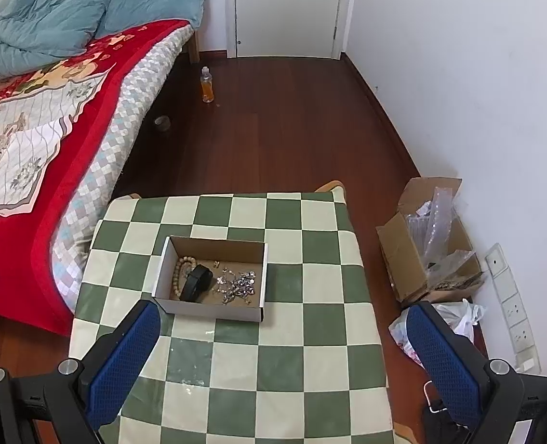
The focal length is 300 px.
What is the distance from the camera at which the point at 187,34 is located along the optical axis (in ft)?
4.650

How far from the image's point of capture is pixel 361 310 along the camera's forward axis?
19.33 inches

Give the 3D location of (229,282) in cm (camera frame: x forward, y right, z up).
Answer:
(51.6, -7.8, -10.7)

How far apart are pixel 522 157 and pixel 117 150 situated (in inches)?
45.34

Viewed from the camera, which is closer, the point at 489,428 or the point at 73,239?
the point at 489,428

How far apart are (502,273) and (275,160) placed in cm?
104.4

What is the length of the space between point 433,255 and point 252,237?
71.0 centimetres

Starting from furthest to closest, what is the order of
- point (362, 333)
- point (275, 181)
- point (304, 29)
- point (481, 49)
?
point (304, 29) > point (275, 181) > point (481, 49) > point (362, 333)

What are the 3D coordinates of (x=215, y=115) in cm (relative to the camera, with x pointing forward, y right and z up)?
(156.1, -32.7, 59.2)

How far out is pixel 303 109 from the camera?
162.2cm

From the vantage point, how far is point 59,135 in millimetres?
692

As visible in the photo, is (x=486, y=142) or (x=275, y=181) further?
(x=275, y=181)

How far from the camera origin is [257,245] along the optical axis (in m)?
0.499

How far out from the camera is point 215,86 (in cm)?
177.9

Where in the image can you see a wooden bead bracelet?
[179, 271]

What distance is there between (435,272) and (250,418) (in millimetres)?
780

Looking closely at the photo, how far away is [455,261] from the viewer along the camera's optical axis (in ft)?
2.714

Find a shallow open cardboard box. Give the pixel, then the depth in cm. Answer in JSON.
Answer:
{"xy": [213, 308], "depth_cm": 43.6}

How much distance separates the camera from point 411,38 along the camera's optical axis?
110.0 centimetres
